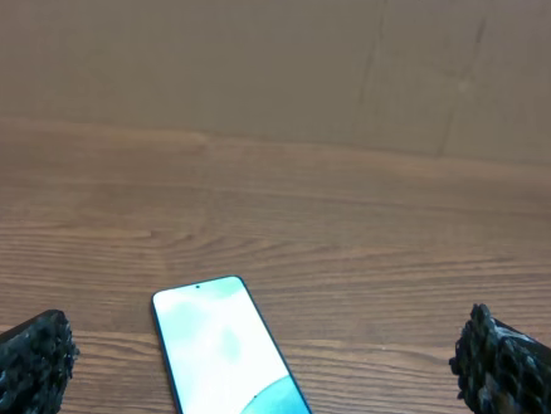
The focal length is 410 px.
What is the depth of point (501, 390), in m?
0.08
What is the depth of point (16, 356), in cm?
7.7
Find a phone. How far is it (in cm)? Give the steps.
Pixel: (230, 378)
Endpoints: (168, 369), (274, 343)
Apparent size = sqrt((274 - 168)^2 + (369 - 343)^2) = 109 px
Actual size ≈ 7.4 cm
Depth = focal length * actual size / apparent size = 410 * 7.4 / 109 = 27.8 cm
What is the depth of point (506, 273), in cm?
40.2
